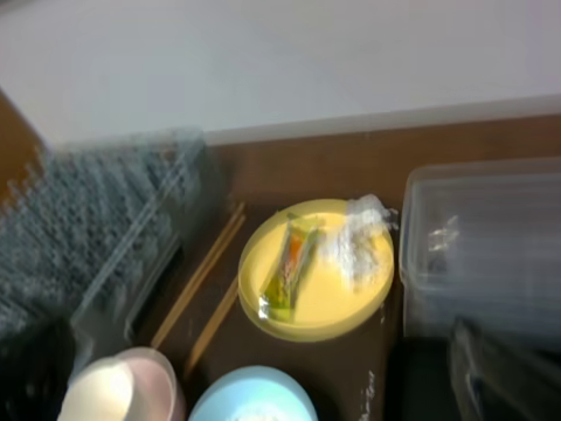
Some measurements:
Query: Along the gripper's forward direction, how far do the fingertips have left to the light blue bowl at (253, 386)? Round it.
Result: Still 18 centimeters.
